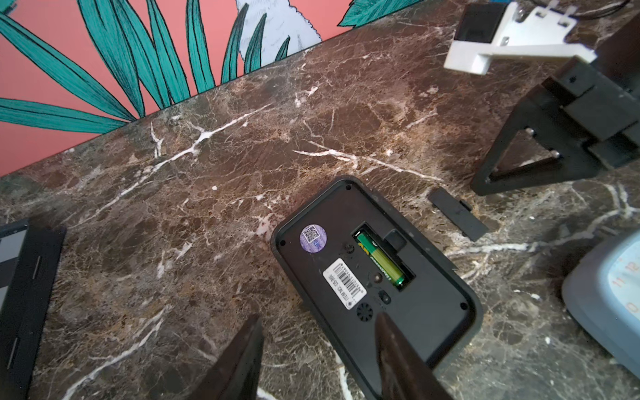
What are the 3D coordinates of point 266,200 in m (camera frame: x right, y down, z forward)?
(-0.062, 0.000, 0.262)

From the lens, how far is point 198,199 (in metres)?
0.27

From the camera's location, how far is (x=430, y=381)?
63 millimetres

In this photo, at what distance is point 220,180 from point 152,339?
16.3 cm

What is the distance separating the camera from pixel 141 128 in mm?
336

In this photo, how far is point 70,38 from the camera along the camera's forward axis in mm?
275

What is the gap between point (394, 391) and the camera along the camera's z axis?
77 millimetres

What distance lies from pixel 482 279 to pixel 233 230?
0.24 meters

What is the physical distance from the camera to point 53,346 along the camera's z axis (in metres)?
0.22

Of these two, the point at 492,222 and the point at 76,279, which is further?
the point at 76,279

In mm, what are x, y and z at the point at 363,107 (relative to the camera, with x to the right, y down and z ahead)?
(57, -114, 301)

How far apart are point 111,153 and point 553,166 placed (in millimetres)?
499

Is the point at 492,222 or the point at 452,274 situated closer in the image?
the point at 452,274

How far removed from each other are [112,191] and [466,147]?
435 millimetres

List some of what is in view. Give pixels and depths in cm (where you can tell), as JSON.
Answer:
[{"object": "blue clock", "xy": [611, 298]}, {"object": "battery cover", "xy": [457, 213], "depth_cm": 22.8}, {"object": "alarm", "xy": [430, 314], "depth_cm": 16.5}, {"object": "green battery", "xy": [380, 260], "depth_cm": 19.1}]

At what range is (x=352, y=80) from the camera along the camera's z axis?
32.4 cm

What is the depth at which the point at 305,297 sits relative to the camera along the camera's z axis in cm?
17.6

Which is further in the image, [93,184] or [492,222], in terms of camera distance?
[93,184]
